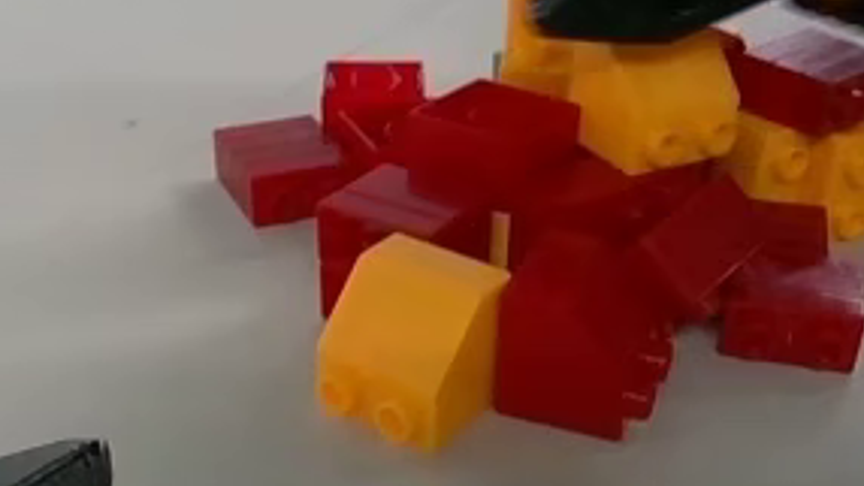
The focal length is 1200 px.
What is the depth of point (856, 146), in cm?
30.4
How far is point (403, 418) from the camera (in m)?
0.24
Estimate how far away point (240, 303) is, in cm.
29.8
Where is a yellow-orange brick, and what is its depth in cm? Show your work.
Location: (406, 363)
Opposite edges: (383, 435), (445, 252)
Span in the image = √((445 − 383)² + (435 − 252)²) = 193 px
Real span ≈ 4.1 cm
Distance = focal length × real span ÷ span in the image = 1200 × 4.1 ÷ 193 = 25.5 cm
